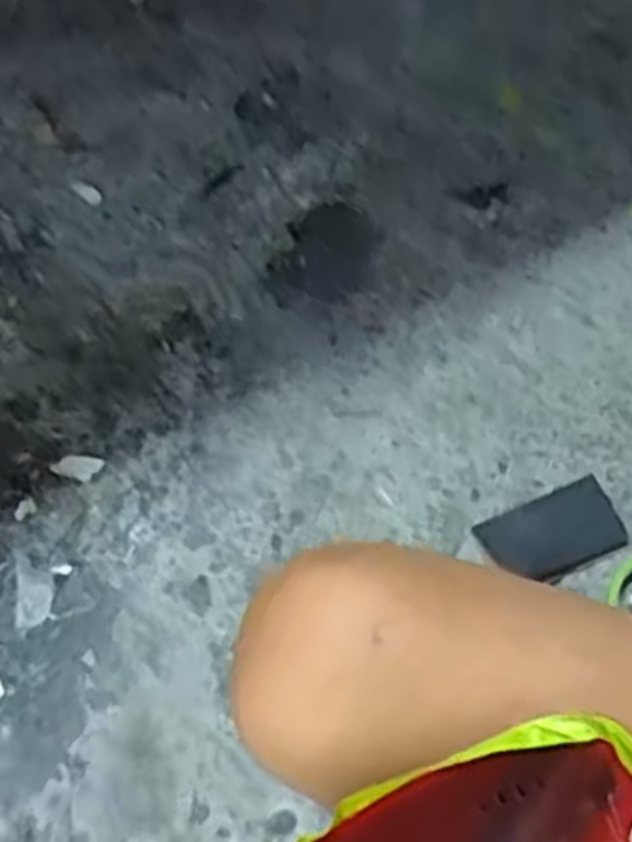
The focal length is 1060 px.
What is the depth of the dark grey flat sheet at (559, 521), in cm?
88.8
